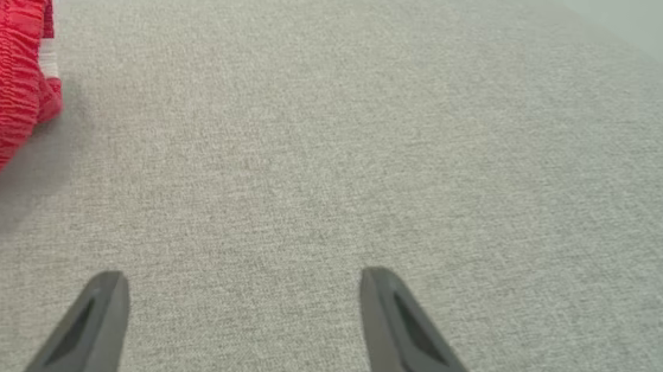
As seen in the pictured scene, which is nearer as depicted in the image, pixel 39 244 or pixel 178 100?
pixel 39 244

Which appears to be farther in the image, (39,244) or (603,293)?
(603,293)

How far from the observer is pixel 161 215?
0.230m

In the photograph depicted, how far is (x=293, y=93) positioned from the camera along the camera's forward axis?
0.315 meters

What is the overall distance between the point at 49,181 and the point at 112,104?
0.065m

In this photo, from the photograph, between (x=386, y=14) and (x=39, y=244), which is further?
(x=386, y=14)

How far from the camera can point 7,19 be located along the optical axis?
203mm

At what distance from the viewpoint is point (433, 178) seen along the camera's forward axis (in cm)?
27.1

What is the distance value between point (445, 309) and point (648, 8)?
0.967 m

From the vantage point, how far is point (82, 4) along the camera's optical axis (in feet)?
1.326

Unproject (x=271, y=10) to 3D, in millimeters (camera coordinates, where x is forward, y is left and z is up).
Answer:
(412, 42, 120)

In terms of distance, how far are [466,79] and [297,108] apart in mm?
104

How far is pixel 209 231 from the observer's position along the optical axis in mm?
226

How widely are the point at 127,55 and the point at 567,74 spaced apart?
0.255m

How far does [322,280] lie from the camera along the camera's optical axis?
217 millimetres

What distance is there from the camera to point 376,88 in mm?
328

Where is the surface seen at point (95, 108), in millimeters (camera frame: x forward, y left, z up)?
(282, 117, 40)

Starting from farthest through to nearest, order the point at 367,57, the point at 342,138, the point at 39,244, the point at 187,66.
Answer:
1. the point at 367,57
2. the point at 187,66
3. the point at 342,138
4. the point at 39,244

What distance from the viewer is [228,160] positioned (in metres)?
0.262

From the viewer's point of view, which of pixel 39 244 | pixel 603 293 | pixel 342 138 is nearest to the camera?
pixel 39 244

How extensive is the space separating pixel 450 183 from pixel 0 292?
0.623ft

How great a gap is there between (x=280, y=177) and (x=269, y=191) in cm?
1.1

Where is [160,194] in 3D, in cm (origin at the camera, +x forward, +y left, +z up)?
(23.8, 7.1, -0.3)
